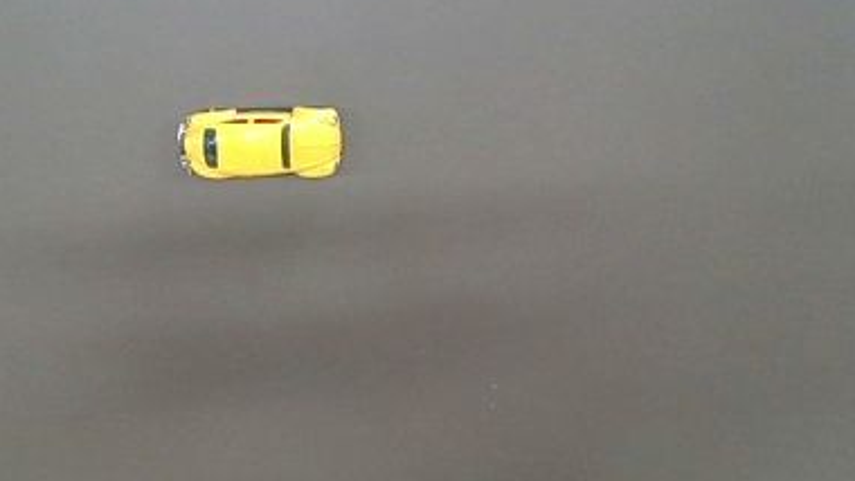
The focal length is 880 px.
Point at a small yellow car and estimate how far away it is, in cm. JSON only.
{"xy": [259, 140], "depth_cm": 57.4}
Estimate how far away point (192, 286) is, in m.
0.627
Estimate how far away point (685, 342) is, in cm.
64.9
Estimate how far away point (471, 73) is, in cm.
59.7
